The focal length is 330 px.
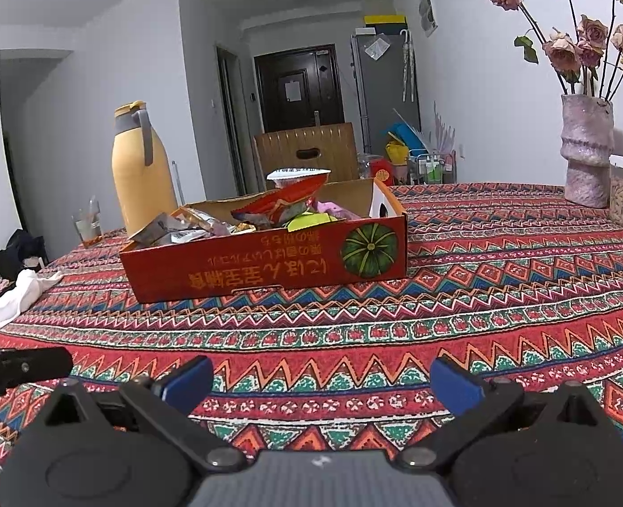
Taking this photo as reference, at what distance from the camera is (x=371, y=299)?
0.310 m

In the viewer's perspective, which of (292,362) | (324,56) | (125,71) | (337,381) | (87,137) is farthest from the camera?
(324,56)

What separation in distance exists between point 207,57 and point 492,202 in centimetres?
330.9

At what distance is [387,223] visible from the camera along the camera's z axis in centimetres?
31.6

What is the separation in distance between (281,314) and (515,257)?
28.2 cm

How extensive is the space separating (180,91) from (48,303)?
2.674 meters

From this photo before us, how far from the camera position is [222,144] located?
3.296m

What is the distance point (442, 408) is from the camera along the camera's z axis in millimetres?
175

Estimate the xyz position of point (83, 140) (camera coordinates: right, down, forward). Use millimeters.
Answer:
(-2354, -1212, 2702)

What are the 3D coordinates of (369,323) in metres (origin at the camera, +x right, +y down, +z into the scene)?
(0.049, 0.059, 0.275)

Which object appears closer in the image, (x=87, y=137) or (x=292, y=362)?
(x=292, y=362)

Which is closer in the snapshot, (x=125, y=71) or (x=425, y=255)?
(x=425, y=255)

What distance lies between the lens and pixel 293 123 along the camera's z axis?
15.257ft

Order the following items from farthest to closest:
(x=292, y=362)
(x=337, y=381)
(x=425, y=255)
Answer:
(x=425, y=255) > (x=292, y=362) > (x=337, y=381)

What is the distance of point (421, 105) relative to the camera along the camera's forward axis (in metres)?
2.670

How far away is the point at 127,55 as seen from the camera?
2.358 metres

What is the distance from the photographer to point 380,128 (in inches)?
114.26

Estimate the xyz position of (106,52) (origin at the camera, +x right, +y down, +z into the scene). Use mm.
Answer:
(-1999, -2000, 2341)

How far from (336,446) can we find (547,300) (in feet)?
0.790

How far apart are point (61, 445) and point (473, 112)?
6.112ft

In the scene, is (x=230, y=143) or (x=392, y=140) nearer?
(x=392, y=140)

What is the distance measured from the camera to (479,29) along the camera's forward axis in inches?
44.33

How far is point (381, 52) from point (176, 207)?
2.741 meters
